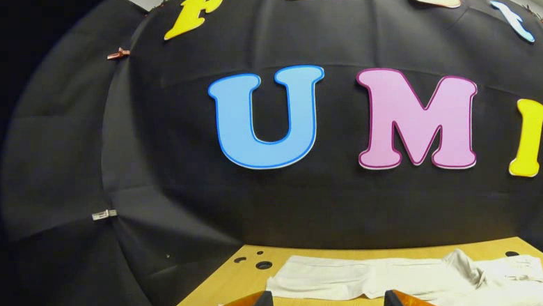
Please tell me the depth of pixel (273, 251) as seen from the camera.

Roughly 66.1 cm

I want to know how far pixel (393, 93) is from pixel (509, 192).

Roughly 50.4 cm

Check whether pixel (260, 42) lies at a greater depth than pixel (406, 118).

Yes

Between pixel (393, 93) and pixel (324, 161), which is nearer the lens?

Pixel (393, 93)

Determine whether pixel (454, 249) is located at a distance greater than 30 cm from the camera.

Yes

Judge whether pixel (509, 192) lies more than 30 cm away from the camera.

Yes

